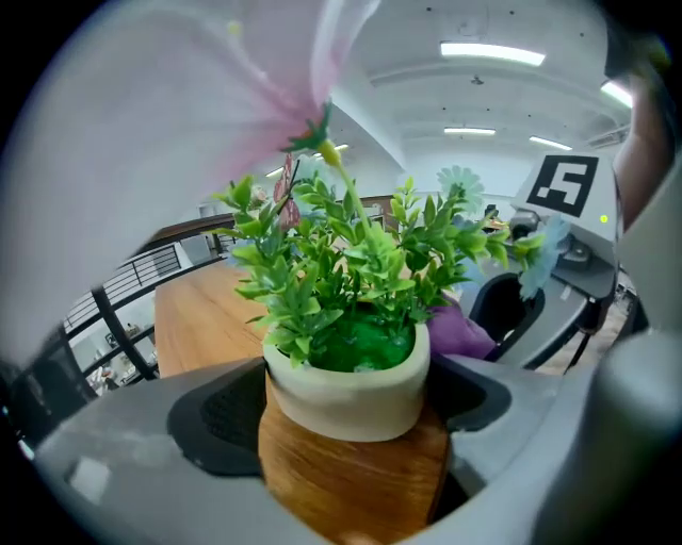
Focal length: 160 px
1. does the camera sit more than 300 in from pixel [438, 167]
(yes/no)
No.
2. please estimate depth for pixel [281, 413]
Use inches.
4.1 in.
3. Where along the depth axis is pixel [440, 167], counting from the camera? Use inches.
140.9 in.
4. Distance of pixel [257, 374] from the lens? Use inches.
3.4 in.
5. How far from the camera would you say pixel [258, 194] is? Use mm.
585 mm.
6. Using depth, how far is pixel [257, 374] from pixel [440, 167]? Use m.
5.358 m.
